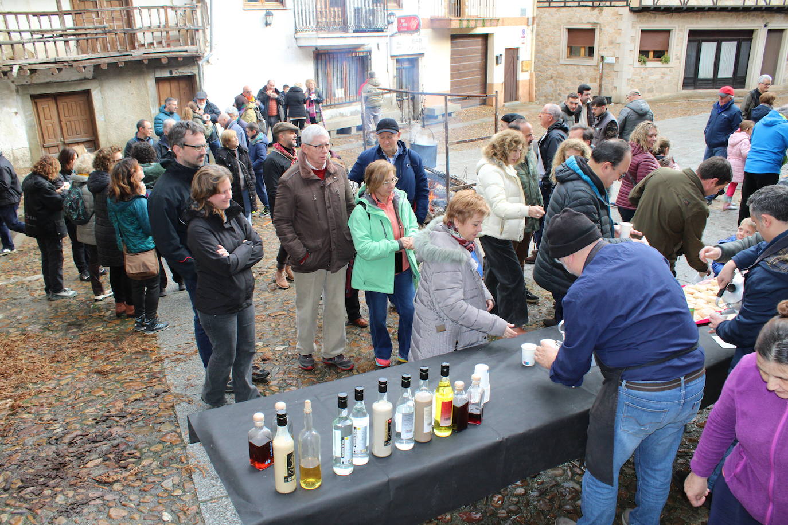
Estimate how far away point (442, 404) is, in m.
2.885
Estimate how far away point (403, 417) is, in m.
2.791
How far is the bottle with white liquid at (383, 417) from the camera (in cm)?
269.3
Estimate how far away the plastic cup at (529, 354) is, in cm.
356.2
